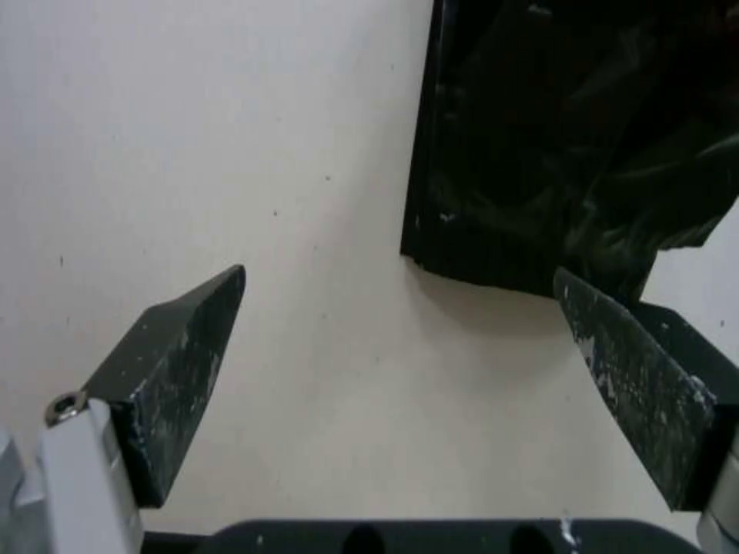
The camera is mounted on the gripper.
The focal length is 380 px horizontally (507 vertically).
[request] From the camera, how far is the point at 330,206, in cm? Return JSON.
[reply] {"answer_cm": 48.4}
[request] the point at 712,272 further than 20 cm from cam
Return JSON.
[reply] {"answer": true}
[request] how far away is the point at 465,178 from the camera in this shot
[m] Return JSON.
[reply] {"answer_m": 0.432}
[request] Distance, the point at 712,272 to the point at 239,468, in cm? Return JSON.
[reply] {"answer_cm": 70.6}
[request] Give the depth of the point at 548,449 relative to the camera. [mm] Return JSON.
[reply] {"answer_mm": 569}
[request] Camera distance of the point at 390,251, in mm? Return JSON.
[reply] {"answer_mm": 499}
